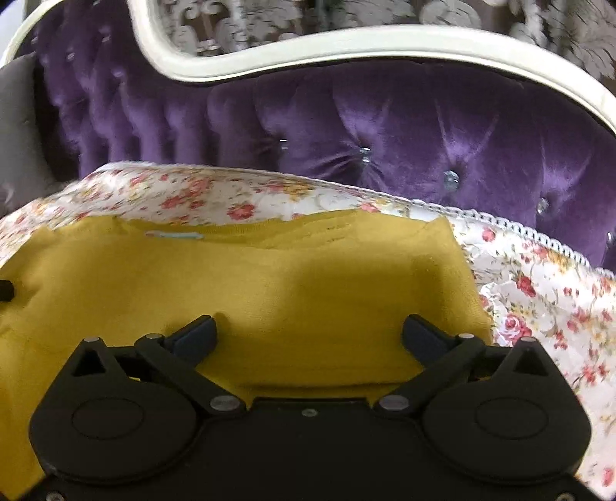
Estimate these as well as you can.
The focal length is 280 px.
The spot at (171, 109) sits 35.2cm from the camera.
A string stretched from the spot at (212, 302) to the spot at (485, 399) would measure 14.2cm.
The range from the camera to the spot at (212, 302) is 15.4cm.
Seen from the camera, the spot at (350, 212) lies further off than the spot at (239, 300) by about 7.1cm.
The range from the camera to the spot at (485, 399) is 4.9cm.
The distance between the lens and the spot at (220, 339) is 13.3cm.
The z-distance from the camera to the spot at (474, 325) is 12.6cm.
